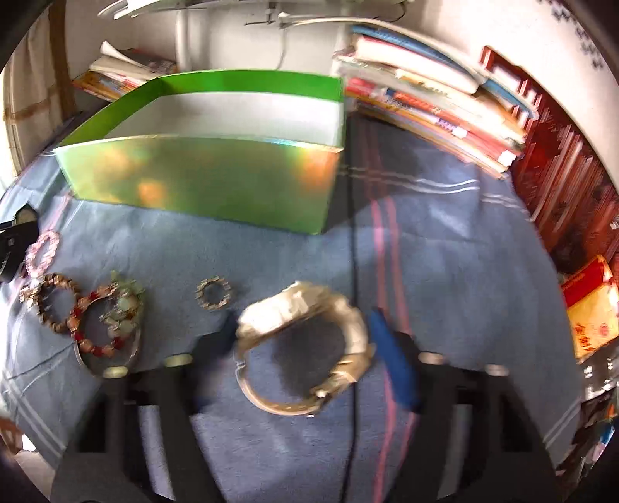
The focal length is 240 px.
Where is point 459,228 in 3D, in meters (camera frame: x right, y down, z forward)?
(0.150, -0.023, 0.199)

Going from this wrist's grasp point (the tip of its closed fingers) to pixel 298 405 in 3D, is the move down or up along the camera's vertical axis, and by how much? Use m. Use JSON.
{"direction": "down", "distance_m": 0.036}

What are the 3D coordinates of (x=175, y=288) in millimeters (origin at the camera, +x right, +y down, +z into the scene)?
(-86, 24, 138)

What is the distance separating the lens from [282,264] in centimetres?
15.8

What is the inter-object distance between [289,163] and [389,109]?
0.274 m

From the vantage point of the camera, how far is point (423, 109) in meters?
0.255

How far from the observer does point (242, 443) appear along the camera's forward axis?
0.090 meters

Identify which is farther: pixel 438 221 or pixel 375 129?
pixel 375 129

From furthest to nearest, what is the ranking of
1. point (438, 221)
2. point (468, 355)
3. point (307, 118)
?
point (307, 118) > point (438, 221) > point (468, 355)

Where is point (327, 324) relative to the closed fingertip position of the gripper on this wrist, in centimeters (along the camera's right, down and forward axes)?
(1.2, 0.7, 0.8)

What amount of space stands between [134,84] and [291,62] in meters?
0.356

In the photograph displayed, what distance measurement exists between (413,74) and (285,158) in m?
0.244

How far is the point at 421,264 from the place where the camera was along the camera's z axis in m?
0.170

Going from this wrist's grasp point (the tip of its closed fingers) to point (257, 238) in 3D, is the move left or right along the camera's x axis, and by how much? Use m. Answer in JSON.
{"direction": "left", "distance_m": 0.036}

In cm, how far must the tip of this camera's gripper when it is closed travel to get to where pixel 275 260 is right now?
4.8

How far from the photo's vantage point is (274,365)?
0.391 ft

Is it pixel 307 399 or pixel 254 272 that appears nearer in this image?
pixel 307 399

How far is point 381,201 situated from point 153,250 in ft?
0.627

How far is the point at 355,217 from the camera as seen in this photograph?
0.188 m

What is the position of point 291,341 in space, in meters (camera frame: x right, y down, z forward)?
(-0.008, 0.051, 0.129)

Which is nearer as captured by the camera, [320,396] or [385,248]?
[320,396]

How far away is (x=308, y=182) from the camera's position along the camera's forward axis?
136 mm

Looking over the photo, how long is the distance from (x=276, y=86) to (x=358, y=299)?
0.889 feet

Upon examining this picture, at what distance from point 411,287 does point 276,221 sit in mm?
107

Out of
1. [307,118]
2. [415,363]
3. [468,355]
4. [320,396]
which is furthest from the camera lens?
[307,118]

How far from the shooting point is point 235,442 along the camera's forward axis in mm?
90

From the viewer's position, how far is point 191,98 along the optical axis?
0.857 feet
